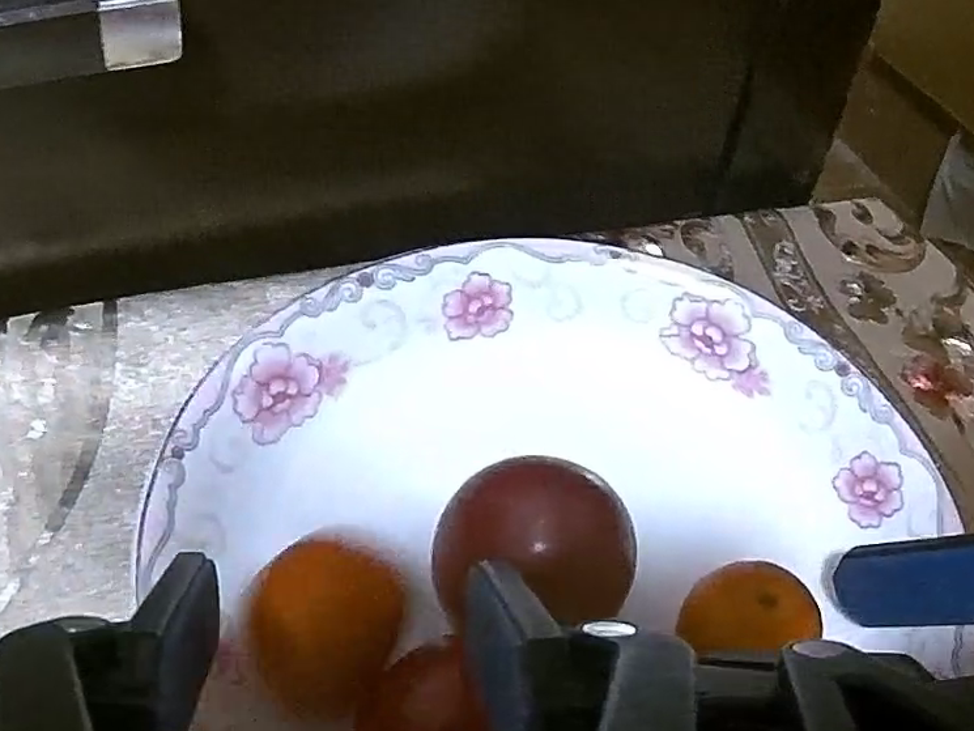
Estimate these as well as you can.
If the fingers spread to 4 cm, is the larger orange at pixel 326,627 too wide for them? (yes/no)

No

Assuming the camera doesn't move, which way should the larger orange at pixel 326,627 be pushed sideways so it sits in the horizontal centre of the image?

Right

Image-space vertical direction needed to move the larger orange at pixel 326,627 onto the plate at pixel 728,349: up or down?

Up

On the screen, to get to the plate at pixel 728,349, which vertical direction does the small red tomato at pixel 424,718 need to take?

Up

To place the plate at pixel 728,349 at the larger orange at pixel 326,627, which direction across the image would it travel, left or right?

Left

If the plate at pixel 728,349 were picked up and set down at the small red tomato at pixel 424,718, which way would it have moved across the image: left or right?

Left

